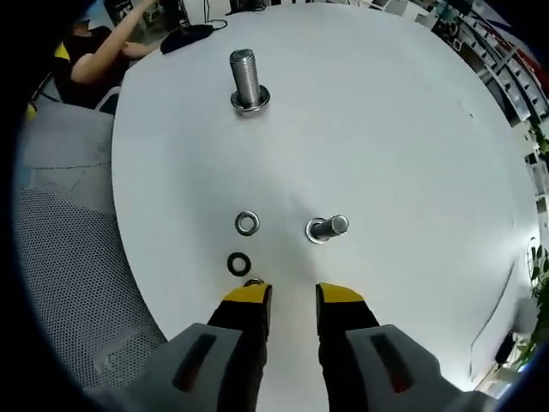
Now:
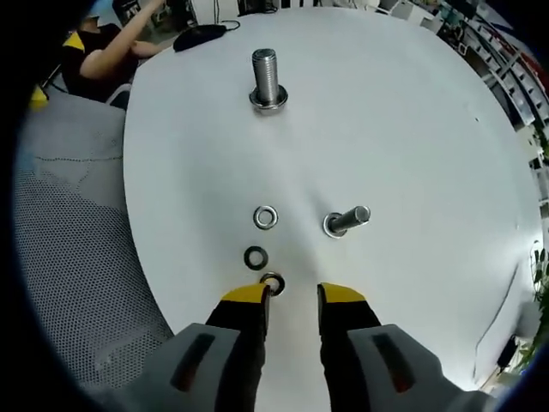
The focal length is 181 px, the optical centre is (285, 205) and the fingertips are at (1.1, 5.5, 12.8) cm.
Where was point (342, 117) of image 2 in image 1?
[328, 115]
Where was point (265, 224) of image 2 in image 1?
[247, 230]
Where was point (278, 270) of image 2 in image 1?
[261, 276]
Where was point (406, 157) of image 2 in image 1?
[397, 155]
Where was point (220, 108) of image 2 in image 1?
[203, 111]
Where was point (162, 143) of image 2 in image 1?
[149, 148]
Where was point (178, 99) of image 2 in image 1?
[163, 103]
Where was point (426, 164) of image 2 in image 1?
[419, 161]
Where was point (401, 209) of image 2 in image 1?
[391, 209]
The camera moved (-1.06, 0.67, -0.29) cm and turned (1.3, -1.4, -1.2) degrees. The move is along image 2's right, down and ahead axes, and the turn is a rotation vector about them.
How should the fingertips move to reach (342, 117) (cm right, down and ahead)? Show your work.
In image 1: (328, 115)
Lens distortion: too large to triangulate
Estimated depth ~ 16.0 cm
Right of the camera ~ 5.8 cm
Down from the camera ~ -8.9 cm
From the fingertips = (right, down, depth) - fingertips = (5.8, -8.9, 16.0) - (1.1, 5.5, 12.8) = (4.7, -14.4, 3.2) cm
Between the fingers? no
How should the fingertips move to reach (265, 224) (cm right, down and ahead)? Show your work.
In image 1: (247, 230)
Lens distortion: small
With the camera's turn undone = (247, 230) rotated by (-1.3, 1.4, 1.2) degrees = (251, 233)
Shift in x = 251 - 265 = -14 px
Pixels from centre = 251 - 285 = -34 px
Depth = (focal length * move right - pixels from centre * move ahead) / shift = (181 * (-1.06) - (-34) * (-0.29)) / (-14) = (-191.86 - 9.86) / (-14) = -201.72 / (-14) = 14.4 cm
Right of the camera = (x - centre x) * depth / focal length = (265 - 285) * 14.4 / 181 = -1.6 cm
Down from the camera = (y - centre y) * depth / focal length = (224 - 205) * 14.4 / 181 = 1.5 cm
From the fingertips = (right, down, depth) - fingertips = (-1.6, 1.5, 14.4) - (1.1, 5.5, 12.8) = (-2.7, -4.0, 1.6) cm
Between the fingers? no
